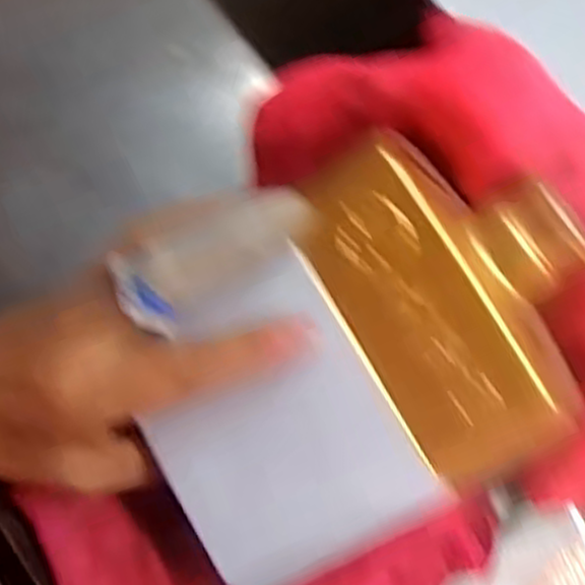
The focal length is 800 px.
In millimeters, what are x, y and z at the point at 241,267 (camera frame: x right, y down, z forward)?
(-17, -8, 267)

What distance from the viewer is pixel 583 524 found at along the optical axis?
0.375 m

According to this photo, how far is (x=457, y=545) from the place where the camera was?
349 millimetres

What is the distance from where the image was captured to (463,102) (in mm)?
276

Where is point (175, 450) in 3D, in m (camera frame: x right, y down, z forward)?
(-0.040, 0.053, 0.277)

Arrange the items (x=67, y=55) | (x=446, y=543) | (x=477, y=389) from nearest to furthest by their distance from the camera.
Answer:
1. (x=477, y=389)
2. (x=446, y=543)
3. (x=67, y=55)

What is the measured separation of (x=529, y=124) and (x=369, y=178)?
0.063 m

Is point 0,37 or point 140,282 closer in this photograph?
point 140,282

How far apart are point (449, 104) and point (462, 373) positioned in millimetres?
98

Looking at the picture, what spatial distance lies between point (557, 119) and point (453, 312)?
0.262 ft

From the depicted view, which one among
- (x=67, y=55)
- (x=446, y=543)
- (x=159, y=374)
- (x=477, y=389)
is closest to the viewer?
(x=477, y=389)

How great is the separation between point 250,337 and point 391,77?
0.360ft

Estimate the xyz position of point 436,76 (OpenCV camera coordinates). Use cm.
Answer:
(5.1, -7.7, 27.9)

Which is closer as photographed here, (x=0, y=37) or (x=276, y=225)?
(x=276, y=225)

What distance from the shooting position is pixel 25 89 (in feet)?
1.412

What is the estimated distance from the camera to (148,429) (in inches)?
10.90

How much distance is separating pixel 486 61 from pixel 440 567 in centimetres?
21.2

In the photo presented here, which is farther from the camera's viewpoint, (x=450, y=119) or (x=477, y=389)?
(x=450, y=119)

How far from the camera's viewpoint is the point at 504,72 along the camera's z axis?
271 millimetres

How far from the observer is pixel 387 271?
0.831ft

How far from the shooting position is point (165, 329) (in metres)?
0.267

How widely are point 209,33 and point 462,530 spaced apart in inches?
11.14

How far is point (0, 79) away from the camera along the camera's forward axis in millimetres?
429
